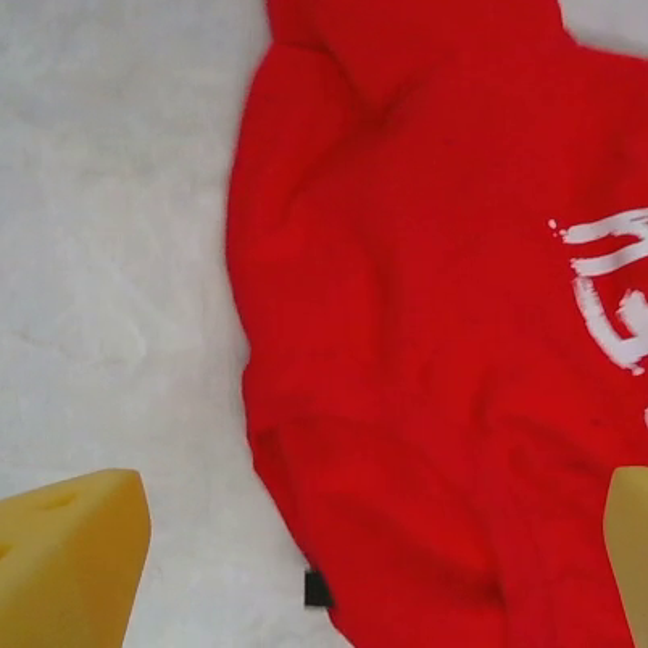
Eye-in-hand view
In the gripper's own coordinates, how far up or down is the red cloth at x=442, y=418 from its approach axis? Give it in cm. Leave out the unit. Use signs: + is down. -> 13.1
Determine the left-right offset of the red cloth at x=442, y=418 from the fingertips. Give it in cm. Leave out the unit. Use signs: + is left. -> -3.4
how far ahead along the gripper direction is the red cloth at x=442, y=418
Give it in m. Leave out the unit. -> 0.176
